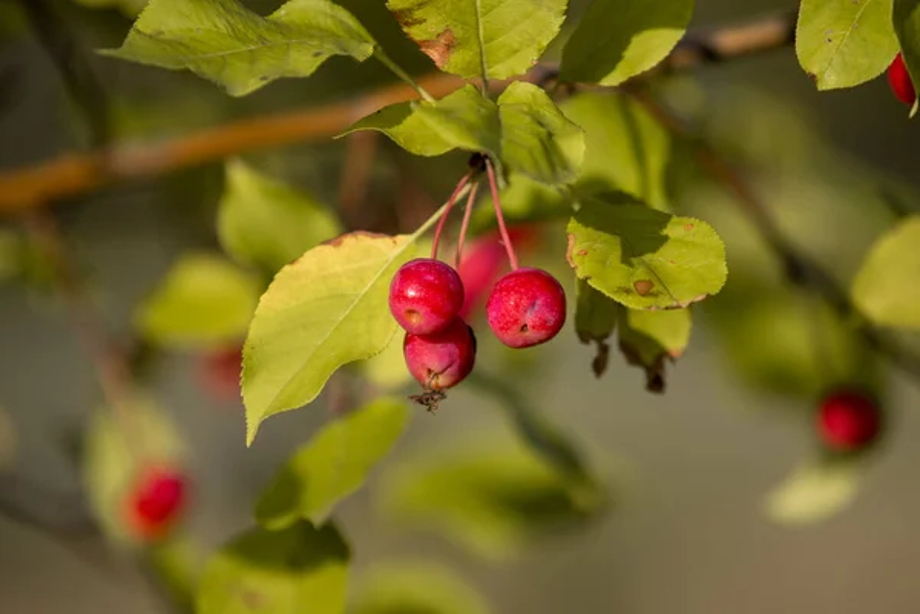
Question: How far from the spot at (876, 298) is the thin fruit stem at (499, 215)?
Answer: My estimate is 5.2 in.

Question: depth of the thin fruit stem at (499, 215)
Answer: 11.6 in.

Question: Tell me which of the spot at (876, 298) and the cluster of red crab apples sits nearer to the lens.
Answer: Pretty sure it's the cluster of red crab apples.

